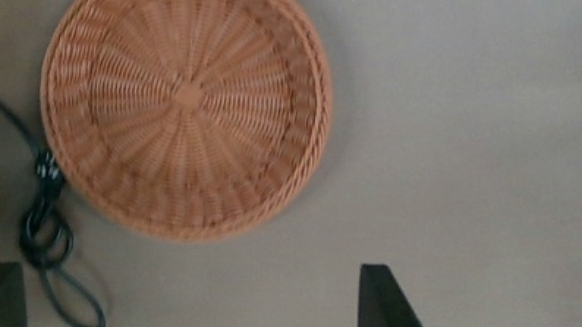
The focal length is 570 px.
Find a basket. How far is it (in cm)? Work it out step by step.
Location: (186, 87)
Opposite edges: (41, 96), (330, 96)
Apparent span = 330 - 41 = 289 px
True span ≈ 29.0 cm
Depth = focal length × true span / apparent span = 570 × 29.0 / 289 = 57.2 cm
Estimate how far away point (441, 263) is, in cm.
63.7
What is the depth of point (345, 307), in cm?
65.0
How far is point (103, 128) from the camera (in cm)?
61.9
